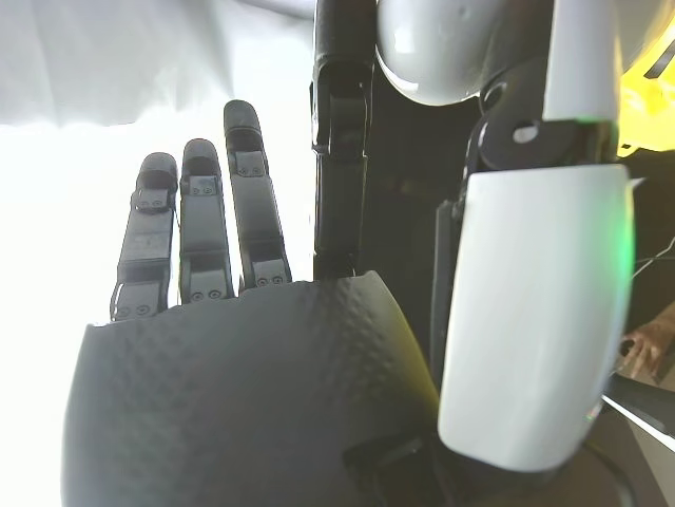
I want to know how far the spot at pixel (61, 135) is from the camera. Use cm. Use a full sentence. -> The distance between the lens and the spot at pixel (61, 135) is 25.7 centimetres.
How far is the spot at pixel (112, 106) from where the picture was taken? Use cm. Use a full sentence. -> The spot at pixel (112, 106) appears at a camera distance of 27.6 centimetres.
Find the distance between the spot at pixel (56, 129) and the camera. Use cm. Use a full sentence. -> The distance between the lens and the spot at pixel (56, 129) is 25.1 centimetres.
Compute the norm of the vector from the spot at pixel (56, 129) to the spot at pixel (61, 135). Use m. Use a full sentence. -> The direct distance between the spot at pixel (56, 129) and the spot at pixel (61, 135) works out to 0.007 metres.
